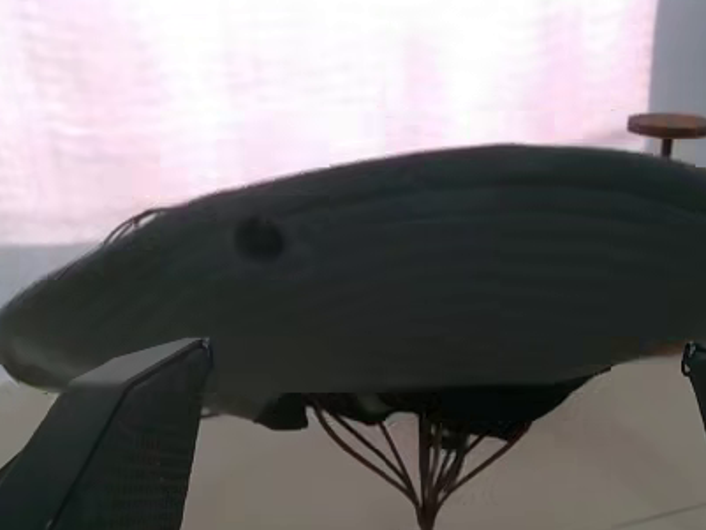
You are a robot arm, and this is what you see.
(1) Report the point-to-point distance between point (6,155) and point (606,14).
Options: 583 mm | 1254 mm | 855 mm | 1839 mm
Solution: 855 mm
(2) what depth is point (6,155) at
Options: 523 mm | 940 mm
Solution: 940 mm
(3) How much distance separates the camera from point (159,37)?
Options: 1948 mm | 1332 mm | 911 mm | 623 mm
Solution: 911 mm
(4) What's the as-the-crow-flies distance from point (606,108) to point (365,29)?
Options: 126 mm | 402 mm | 225 mm
Solution: 402 mm
(5) Quick one: depth of point (606,14)?
Options: 498 mm | 1015 mm | 244 mm
Solution: 1015 mm
(6) What's the depth to point (289,2)?
Options: 922 mm | 2894 mm | 1350 mm | 1977 mm
Solution: 922 mm
(7) depth of point (606,108)
Options: 1076 mm | 639 mm | 380 mm
Solution: 1076 mm
(8) Need depth of point (389,51) from the camera.
Options: 342 mm | 973 mm | 577 mm
Solution: 973 mm
